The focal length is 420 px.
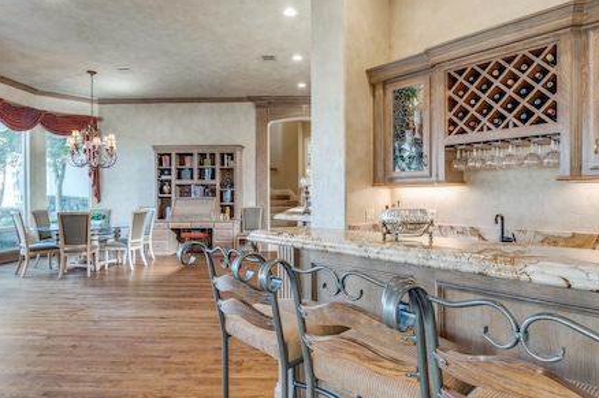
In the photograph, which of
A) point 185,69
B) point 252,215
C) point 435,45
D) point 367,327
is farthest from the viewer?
point 252,215

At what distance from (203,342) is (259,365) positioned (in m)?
0.72

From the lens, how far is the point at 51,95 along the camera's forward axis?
8.36 meters

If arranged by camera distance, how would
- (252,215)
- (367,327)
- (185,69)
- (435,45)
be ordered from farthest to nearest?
(252,215), (185,69), (435,45), (367,327)

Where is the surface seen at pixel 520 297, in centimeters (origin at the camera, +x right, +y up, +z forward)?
(70, -31, 131)

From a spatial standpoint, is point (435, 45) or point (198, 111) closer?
point (435, 45)

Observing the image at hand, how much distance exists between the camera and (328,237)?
6.31 ft

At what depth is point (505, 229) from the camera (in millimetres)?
3136

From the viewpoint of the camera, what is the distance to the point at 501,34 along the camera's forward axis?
260 cm

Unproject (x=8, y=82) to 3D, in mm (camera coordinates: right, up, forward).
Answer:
(-5111, 2047, 7457)

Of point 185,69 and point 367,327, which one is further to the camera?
point 185,69

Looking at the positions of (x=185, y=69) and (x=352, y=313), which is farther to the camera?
(x=185, y=69)

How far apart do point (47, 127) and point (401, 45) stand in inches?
289

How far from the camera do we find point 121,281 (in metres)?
6.06

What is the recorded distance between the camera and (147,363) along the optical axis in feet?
10.3

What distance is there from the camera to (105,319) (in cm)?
425

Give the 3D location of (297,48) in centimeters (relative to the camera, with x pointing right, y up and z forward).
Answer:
(-2, 212, 589)

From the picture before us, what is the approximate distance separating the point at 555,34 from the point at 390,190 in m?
1.64

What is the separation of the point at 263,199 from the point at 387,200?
5.34 metres

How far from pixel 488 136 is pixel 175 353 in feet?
9.25

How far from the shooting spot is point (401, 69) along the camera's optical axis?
10.3 ft

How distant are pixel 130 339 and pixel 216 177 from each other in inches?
210

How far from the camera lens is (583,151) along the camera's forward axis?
2347 millimetres
